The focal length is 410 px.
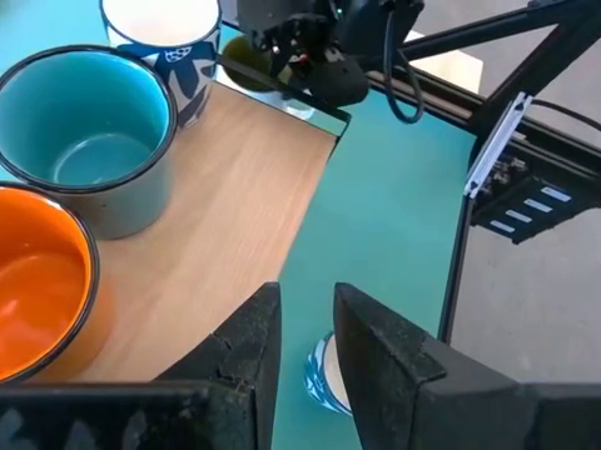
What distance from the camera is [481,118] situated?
2.037 ft

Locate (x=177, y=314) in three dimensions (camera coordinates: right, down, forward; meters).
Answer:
(-0.093, 0.067, 0.297)

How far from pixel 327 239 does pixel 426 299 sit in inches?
5.66

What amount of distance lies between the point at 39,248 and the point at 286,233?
186mm

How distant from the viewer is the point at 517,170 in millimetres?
687

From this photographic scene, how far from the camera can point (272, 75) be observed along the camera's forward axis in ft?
1.249

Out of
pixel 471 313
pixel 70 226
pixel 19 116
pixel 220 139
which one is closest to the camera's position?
pixel 70 226

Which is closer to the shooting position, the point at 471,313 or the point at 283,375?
the point at 283,375

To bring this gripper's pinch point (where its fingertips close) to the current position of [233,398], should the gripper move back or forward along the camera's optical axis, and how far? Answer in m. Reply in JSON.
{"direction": "back", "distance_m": 0.073}

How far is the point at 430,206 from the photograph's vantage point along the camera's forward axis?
575 mm

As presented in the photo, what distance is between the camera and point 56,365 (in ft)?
0.648

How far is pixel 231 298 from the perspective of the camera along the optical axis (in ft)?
1.024

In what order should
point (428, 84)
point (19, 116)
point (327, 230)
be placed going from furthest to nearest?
point (428, 84), point (327, 230), point (19, 116)

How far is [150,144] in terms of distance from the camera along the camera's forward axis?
1.068 feet

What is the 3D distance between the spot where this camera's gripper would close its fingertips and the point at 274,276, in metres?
0.220

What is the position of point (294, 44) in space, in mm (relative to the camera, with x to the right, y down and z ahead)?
(-6, -160, 360)

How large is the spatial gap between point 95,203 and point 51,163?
0.315ft

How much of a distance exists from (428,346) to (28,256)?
29.2cm

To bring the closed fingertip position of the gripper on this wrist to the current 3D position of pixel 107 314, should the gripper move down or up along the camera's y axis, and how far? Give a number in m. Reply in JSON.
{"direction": "down", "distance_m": 0.043}

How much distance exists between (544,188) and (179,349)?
63.7 cm

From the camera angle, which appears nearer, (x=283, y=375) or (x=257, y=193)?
(x=257, y=193)

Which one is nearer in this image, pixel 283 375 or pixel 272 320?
pixel 272 320

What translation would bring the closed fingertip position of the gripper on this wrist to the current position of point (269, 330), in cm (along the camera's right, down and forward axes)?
(-0.8, 0.0, -3.4)

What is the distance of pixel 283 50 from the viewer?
1.186 feet

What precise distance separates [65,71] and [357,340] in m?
0.281

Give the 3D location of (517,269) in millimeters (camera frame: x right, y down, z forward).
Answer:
(827, 170, 1602)

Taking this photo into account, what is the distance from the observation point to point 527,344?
58.44 inches
